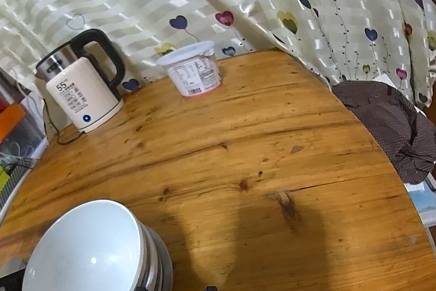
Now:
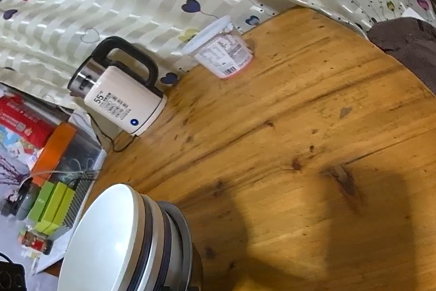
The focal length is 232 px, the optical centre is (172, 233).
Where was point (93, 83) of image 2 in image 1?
[61, 69]
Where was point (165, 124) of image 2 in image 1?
[117, 127]
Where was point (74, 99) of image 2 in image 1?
[36, 81]
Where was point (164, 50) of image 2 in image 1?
[137, 56]
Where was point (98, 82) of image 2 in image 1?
[66, 70]
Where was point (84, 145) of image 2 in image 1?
[28, 131]
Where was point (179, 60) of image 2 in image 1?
[147, 69]
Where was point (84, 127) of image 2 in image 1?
[34, 112]
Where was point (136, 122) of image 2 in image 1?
[88, 119]
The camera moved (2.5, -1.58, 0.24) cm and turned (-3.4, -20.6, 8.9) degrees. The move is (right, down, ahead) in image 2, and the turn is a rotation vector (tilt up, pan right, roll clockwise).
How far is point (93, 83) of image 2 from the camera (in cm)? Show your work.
Match in image 1: (61, 69)
Lens distortion: too large to triangulate
Estimated depth ≈ 45.0 cm
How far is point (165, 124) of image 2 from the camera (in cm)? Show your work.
Match in image 1: (117, 127)
Lens distortion: too large to triangulate
Estimated depth ≈ 45.5 cm
